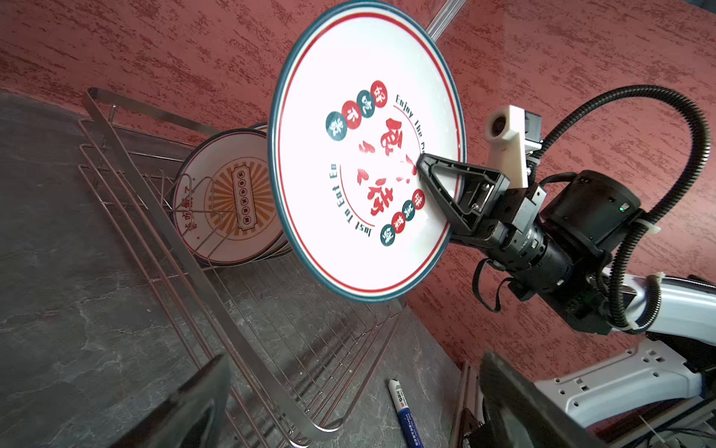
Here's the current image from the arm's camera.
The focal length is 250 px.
From the tips of the fingers, how far forward along the approach axis is the dish rack near (304, 342), in centimetres?
19.7
The red-character plate near (366, 108) — how far ahead of the fingertips along the approach axis, in centimetres?
14.4
Which way in the onboard image, up or down, gets the tool pointing at the red-character plate near (366, 108)?
up
The dish rack near (304, 342), left or right of the fingertips, and how much, in centimetres? Positive means right.
-7.1
teleop check: sideways distance from claw to the red-character plate near (366, 108), in centimetres? Positive means right.
1.1
